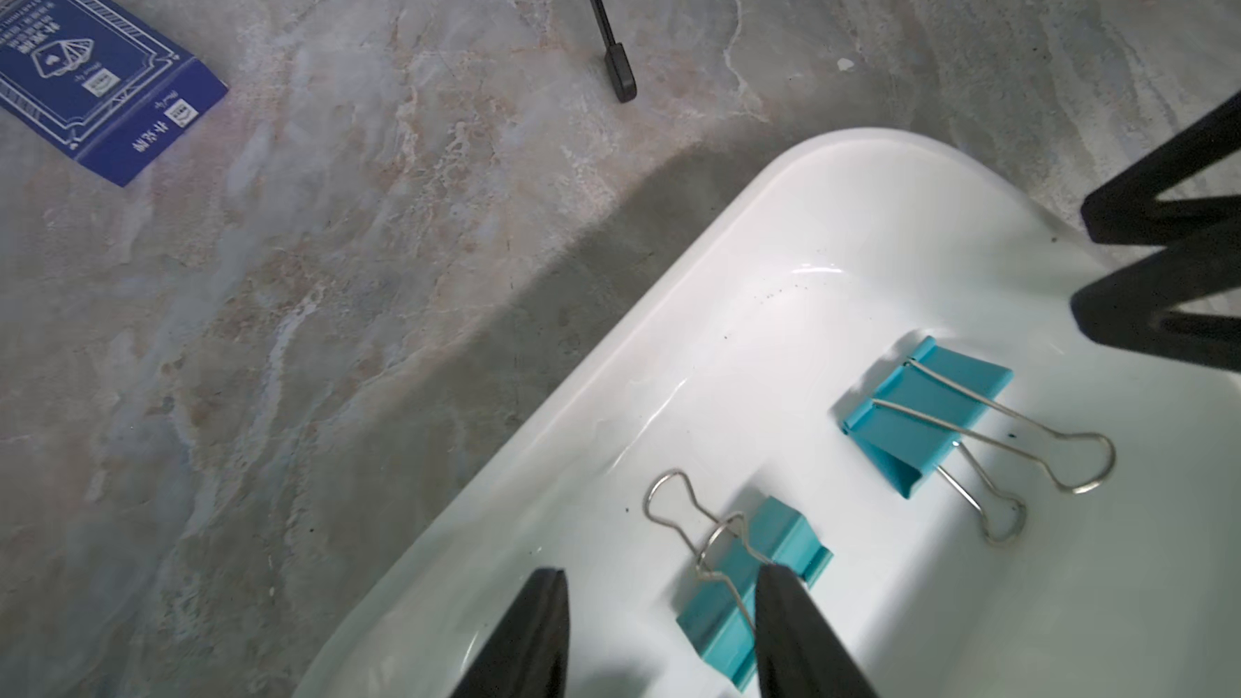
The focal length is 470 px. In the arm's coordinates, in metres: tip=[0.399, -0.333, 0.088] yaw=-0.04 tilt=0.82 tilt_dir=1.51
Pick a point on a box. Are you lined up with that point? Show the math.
Box: pixel (109, 90)
Spot straight below the gripper: (657, 556)
Offset right in the picture ≈ -0.228 m
Offset up in the picture ≈ 0.169 m
Picture right, in the arm's axes = (cos(yaw), sin(yaw)) = (cos(-0.04), sin(-0.04)) = (0.999, -0.040)
Picture up, in the arm's axes = (-sin(yaw), cos(yaw)) = (0.040, 0.999)
Move = offset right * picture right + offset up * picture up = -0.228 * (0.999, -0.040) + 0.169 * (0.040, 0.999) = (-0.221, 0.178) m
Target = tip + move = (0.399, -0.333) + (-0.221, 0.178) = (0.178, -0.155) m
Distance to move = sqrt((-0.221)^2 + 0.178^2) = 0.284 m
Lined up (within 0.02 m)? 0.284 >= 0.02, so no
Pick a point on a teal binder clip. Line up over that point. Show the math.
Teal binder clip: pixel (775, 537)
Spot straight below the gripper: (657, 556)
Offset right in the picture ≈ 0.040 m
Offset up in the picture ≈ 0.006 m
Picture right, in the arm's axes = (cos(yaw), sin(yaw)) = (cos(-0.04), sin(-0.04)) = (0.999, -0.040)
Picture up, in the arm's axes = (-sin(yaw), cos(yaw)) = (0.040, 0.999)
Move = offset right * picture right + offset up * picture up = 0.040 * (0.999, -0.040) + 0.006 * (0.040, 0.999) = (0.040, 0.004) m
Target = tip + move = (0.399, -0.333) + (0.040, 0.004) = (0.439, -0.329) m
Distance to move = sqrt(0.040^2 + 0.004^2) = 0.040 m
Lined up before moving (within 0.02 m)? 0.040 >= 0.02, so no
